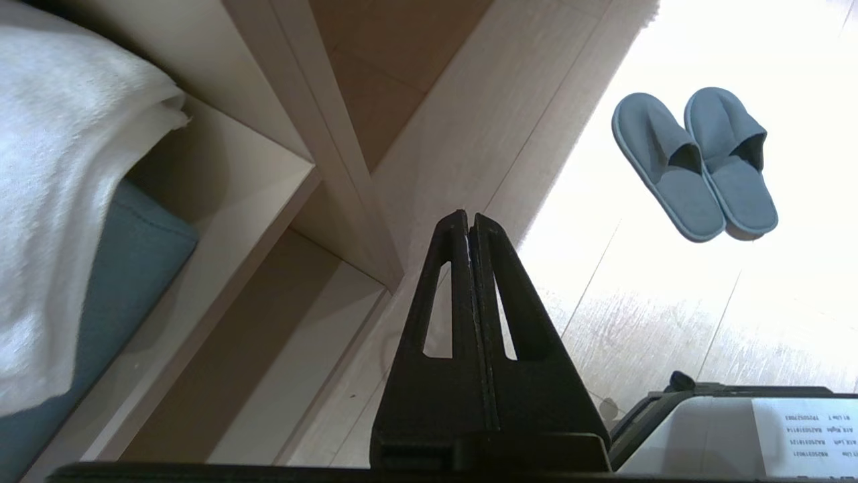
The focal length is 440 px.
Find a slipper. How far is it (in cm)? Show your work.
Position in the image: (659, 148)
Edge pixels: (623, 98), (720, 232)
Apparent size = √((720 − 623)² + (232 − 98)²) = 165 px
True size ≈ 27.1 cm
Depth = focal length × true size ÷ apparent size = 440 × 27.1 ÷ 165 = 72.3 cm
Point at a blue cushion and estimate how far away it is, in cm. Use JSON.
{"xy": [147, 242], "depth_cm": 21.6}
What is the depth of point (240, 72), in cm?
20.1
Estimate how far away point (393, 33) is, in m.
0.81
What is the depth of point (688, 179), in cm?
70.4
